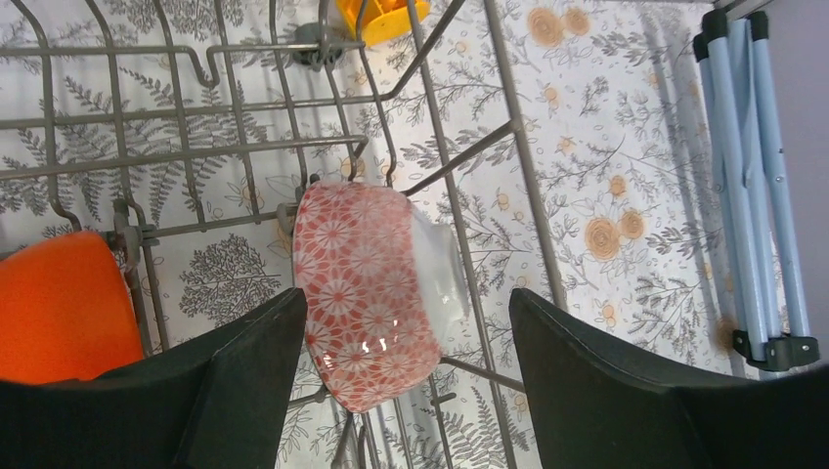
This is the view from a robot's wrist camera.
required lateral move for the patterned bowl at (378, 276)	left
fingertip-to-orange bowl at (70, 337) lateral offset	4.7 inches left
TCP to the patterned bowl at (378, 276) along tool axis	0.6 inches
